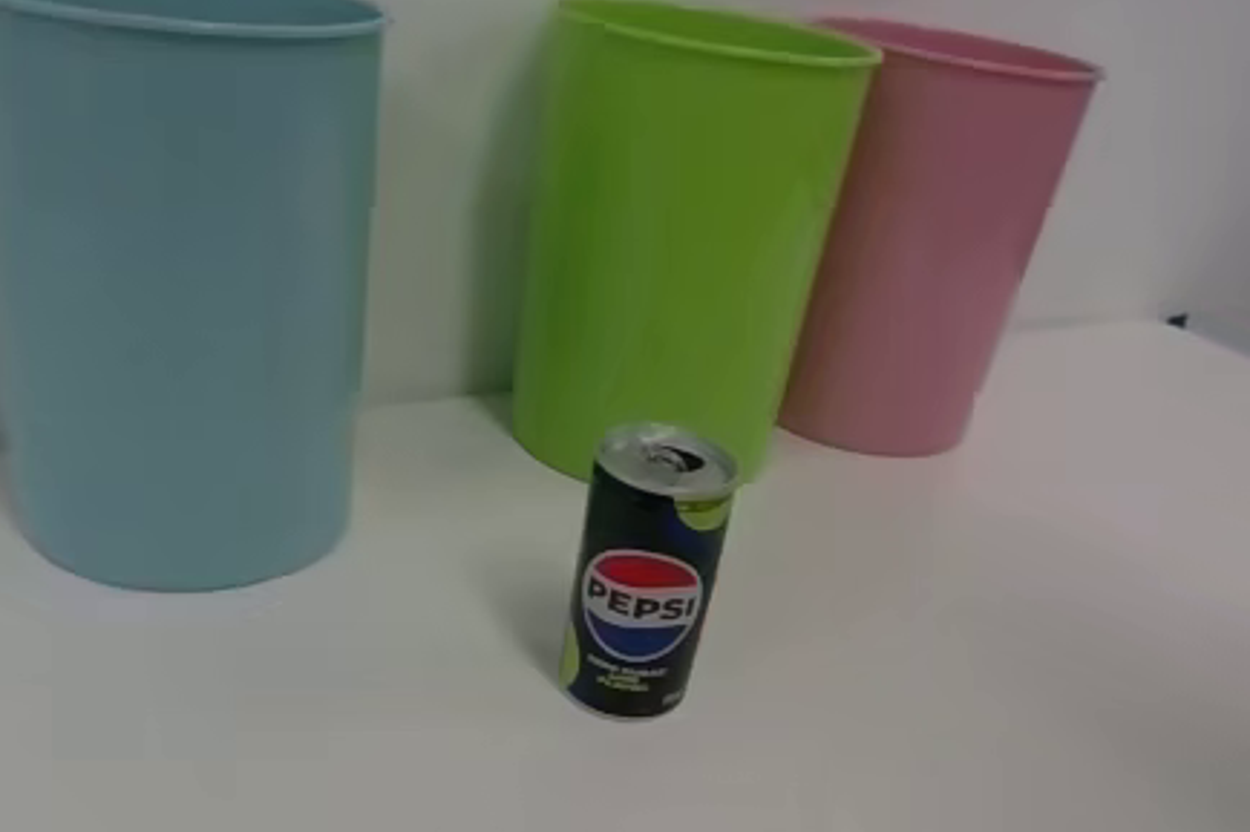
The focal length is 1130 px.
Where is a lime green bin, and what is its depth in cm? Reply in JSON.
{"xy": [678, 234], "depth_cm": 53.2}
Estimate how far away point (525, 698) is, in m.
0.449
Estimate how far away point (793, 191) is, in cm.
53.1
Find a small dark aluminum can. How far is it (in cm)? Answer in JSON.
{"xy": [649, 571], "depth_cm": 40.4}
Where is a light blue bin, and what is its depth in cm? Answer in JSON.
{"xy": [165, 266], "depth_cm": 40.5}
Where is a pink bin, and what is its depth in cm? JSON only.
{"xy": [931, 234], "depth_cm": 61.8}
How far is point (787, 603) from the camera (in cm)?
53.4
